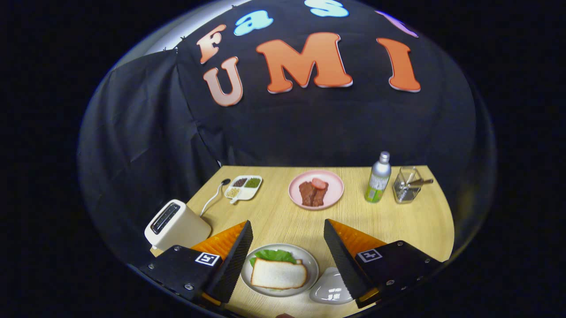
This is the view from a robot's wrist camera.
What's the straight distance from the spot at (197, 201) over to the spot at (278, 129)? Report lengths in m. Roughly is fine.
0.58 metres.
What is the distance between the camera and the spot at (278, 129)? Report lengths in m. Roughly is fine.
0.71 metres.
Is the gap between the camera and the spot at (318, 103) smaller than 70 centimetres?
Yes.
